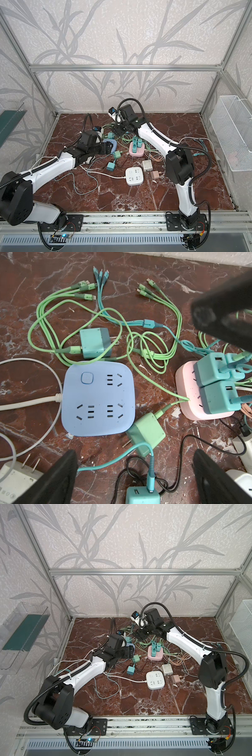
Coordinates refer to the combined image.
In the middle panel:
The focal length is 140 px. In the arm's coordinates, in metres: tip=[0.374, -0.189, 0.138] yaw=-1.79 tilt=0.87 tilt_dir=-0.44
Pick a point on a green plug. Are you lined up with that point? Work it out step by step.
Green plug: at (146, 432)
Going straight down, the gripper lands at: (112, 447)
Offset right in the picture ≈ 0.044 m
Offset up in the picture ≈ 0.017 m
Picture right, in the arm's axes = (cos(yaw), sin(yaw)) = (cos(-1.79), sin(-1.79)) = (-0.217, -0.976)
Picture up, in the arm's axes = (-sin(yaw), cos(yaw)) = (0.976, -0.217)
Move = offset right × picture right + offset up × picture up = 0.044 × (-0.217, -0.976) + 0.017 × (0.976, -0.217) = (0.007, -0.047) m
Goal = tip + move = (0.374, -0.189) + (0.007, -0.047) = (0.381, -0.236) m
Distance to move = √(0.007² + (-0.047)²) = 0.048 m
Lined up (within 0.02 m)? 0.048 ≥ 0.02, so no
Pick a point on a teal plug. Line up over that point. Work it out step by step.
Teal plug: at (94, 342)
Going straight down, the gripper lands at: (112, 447)
Offset right in the picture ≈ -0.039 m
Offset up in the picture ≈ 0.142 m
Picture right, in the arm's axes = (cos(yaw), sin(yaw)) = (cos(-1.79), sin(-1.79)) = (-0.217, -0.976)
Picture up, in the arm's axes = (-sin(yaw), cos(yaw)) = (0.976, -0.217)
Move = offset right × picture right + offset up × picture up = -0.039 × (-0.217, -0.976) + 0.142 × (0.976, -0.217) = (0.147, 0.007) m
Goal = tip + move = (0.374, -0.189) + (0.147, 0.007) = (0.521, -0.182) m
Distance to move = √(0.147² + 0.007²) = 0.147 m
Lined up before the move (within 0.02 m)? 0.147 ≥ 0.02, so no
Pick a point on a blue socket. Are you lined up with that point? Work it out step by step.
Blue socket: at (97, 399)
Going straight down, the gripper lands at: (112, 447)
Offset right in the picture ≈ -0.026 m
Offset up in the picture ≈ 0.058 m
Picture right, in the arm's axes = (cos(yaw), sin(yaw)) = (cos(-1.79), sin(-1.79)) = (-0.217, -0.976)
Picture up, in the arm's axes = (-sin(yaw), cos(yaw)) = (0.976, -0.217)
Move = offset right × picture right + offset up × picture up = -0.026 × (-0.217, -0.976) + 0.058 × (0.976, -0.217) = (0.062, 0.013) m
Goal = tip + move = (0.374, -0.189) + (0.062, 0.013) = (0.436, -0.176) m
Distance to move = √(0.062² + 0.013²) = 0.063 m
Lined up (within 0.02 m)? 0.063 ≥ 0.02, so no
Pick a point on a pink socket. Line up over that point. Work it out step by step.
Pink socket: at (186, 391)
Going straight down, the gripper lands at: (112, 447)
Offset right in the picture ≈ 0.114 m
Offset up in the picture ≈ 0.078 m
Picture right, in the arm's axes = (cos(yaw), sin(yaw)) = (cos(-1.79), sin(-1.79)) = (-0.217, -0.976)
Picture up, in the arm's axes = (-sin(yaw), cos(yaw)) = (0.976, -0.217)
Move = offset right × picture right + offset up × picture up = 0.114 × (-0.217, -0.976) + 0.078 × (0.976, -0.217) = (0.051, -0.128) m
Goal = tip + move = (0.374, -0.189) + (0.051, -0.128) = (0.425, -0.317) m
Distance to move = √(0.051² + (-0.128)²) = 0.138 m
Lined up before the move (within 0.02 m)? 0.138 ≥ 0.02, so no
